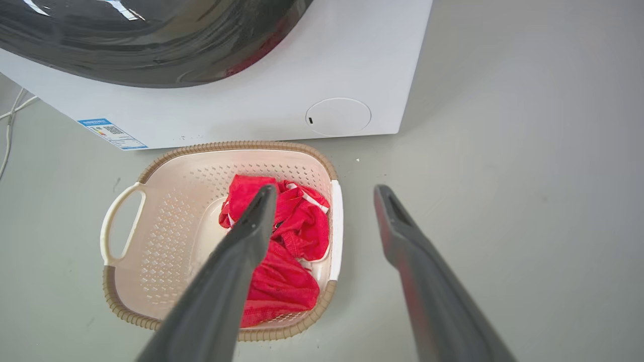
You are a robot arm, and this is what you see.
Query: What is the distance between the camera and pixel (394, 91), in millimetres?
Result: 382 millimetres
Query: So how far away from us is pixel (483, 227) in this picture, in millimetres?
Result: 412 millimetres
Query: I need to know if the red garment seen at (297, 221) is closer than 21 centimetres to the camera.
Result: no
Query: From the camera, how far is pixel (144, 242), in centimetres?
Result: 36.9 centimetres
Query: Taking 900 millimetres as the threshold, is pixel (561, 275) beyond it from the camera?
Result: no
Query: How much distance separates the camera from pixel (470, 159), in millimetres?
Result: 466 millimetres
